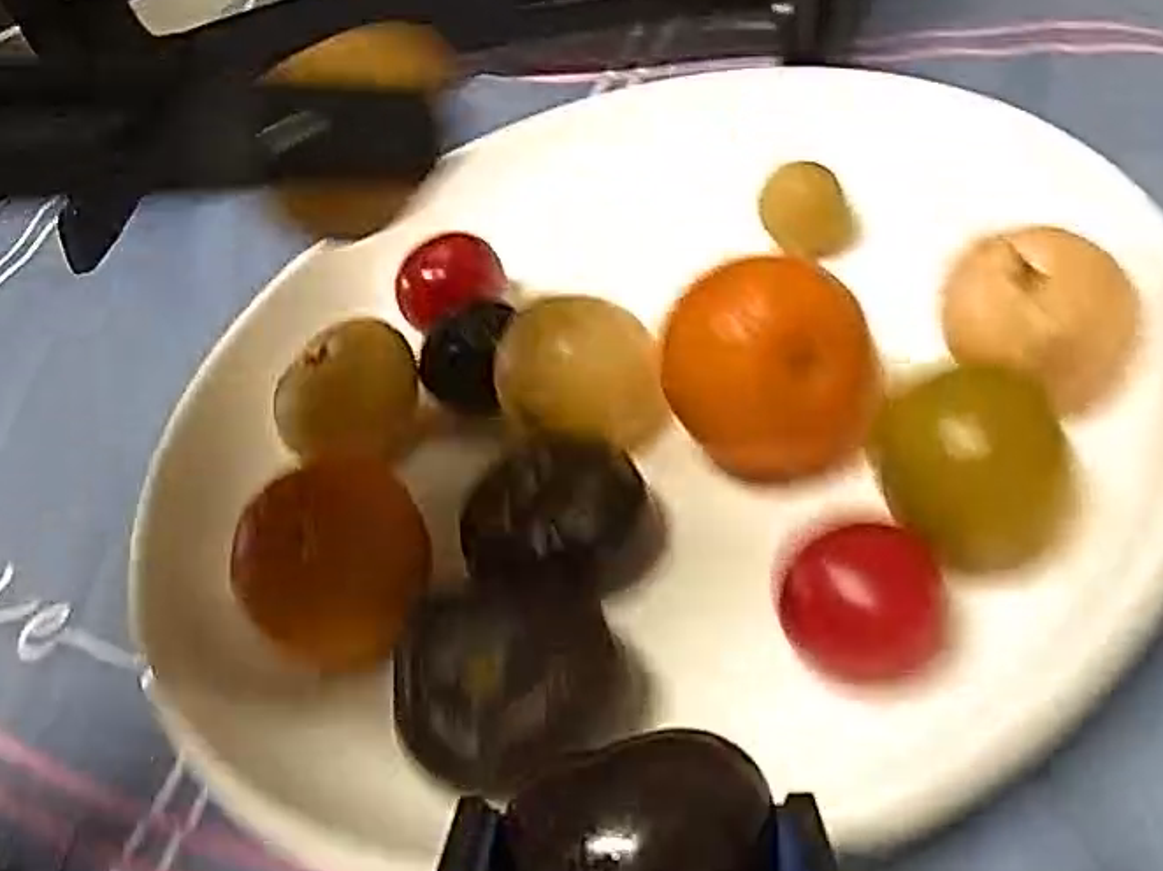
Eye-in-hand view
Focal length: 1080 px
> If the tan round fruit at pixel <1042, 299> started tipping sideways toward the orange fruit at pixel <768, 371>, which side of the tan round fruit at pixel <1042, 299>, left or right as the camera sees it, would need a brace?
left
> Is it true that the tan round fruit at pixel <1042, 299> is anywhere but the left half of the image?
yes
